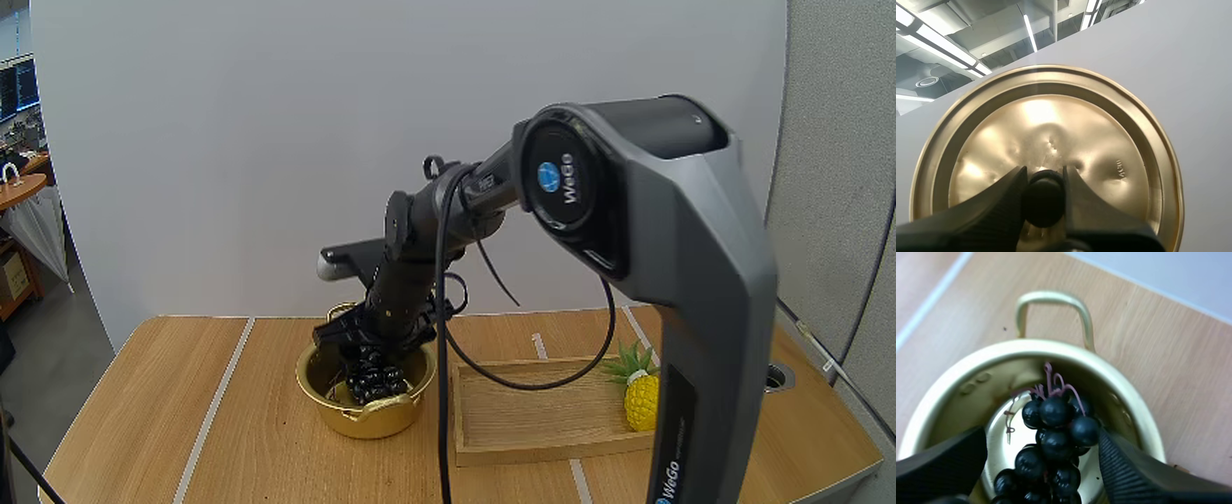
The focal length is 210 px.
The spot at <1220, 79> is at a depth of 0.290 metres.
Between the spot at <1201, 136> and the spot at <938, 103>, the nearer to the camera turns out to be the spot at <1201, 136>.
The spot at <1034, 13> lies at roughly 2.250 metres from the camera.
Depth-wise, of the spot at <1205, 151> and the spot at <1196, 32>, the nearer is the spot at <1205, 151>.
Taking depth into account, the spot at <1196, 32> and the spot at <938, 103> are 0.421 metres apart.
